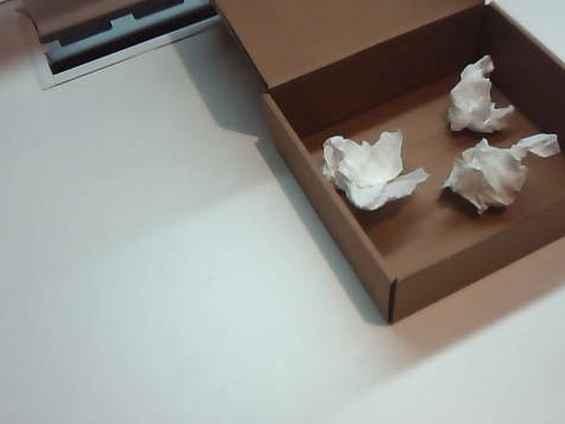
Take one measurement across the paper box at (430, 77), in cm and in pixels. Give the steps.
Real size ≈ 21.2 cm
Endpoints: (280, 155), (525, 29)
Apparent size = √((525 − 280)² + (155 − 29)²) = 276 px
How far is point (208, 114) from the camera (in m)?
0.469
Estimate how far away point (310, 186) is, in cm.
39.2
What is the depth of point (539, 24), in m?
0.508
